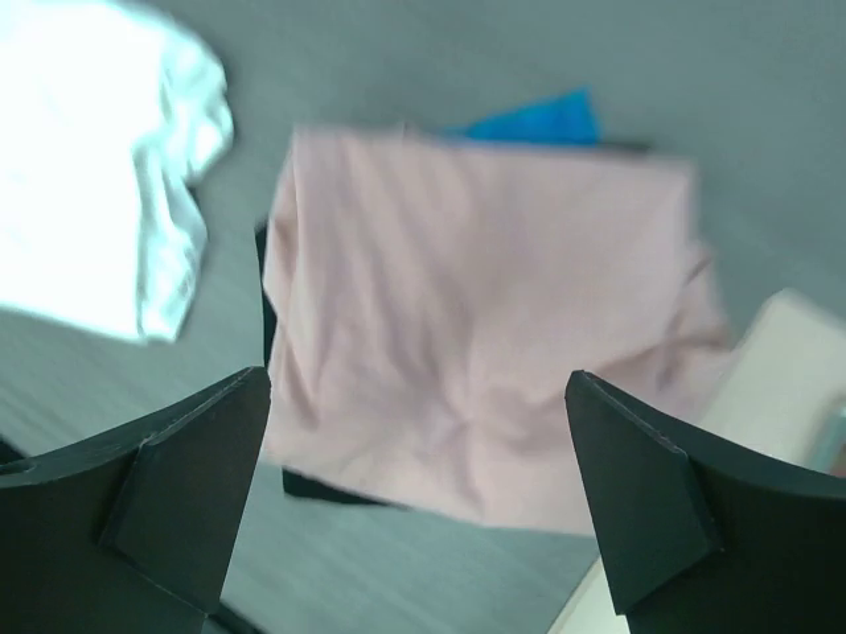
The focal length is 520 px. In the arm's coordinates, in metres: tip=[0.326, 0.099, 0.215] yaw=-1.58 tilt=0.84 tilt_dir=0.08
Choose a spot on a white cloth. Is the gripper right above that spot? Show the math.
White cloth: at (115, 118)
Going straight down, the gripper lands at: (446, 337)
Error right in the picture: about -0.223 m
Error up in the picture: about 0.142 m
Picture right, in the arm's axes = (cos(yaw), sin(yaw)) = (cos(-1.58), sin(-1.58)) = (-0.009, -1.000)
Picture up, in the arm's axes = (-sin(yaw), cos(yaw)) = (1.000, -0.009)
Move = error right * picture right + error up * picture up = -0.223 * (-0.009, -1.000) + 0.142 * (1.000, -0.009) = (0.144, 0.222) m
Goal = tip + move = (0.326, 0.099) + (0.144, 0.222) = (0.470, 0.321) m
Distance to move = sqrt(0.144^2 + 0.222^2) = 0.265 m
Lined up (within 0.02 m)? 0.265 >= 0.02, so no
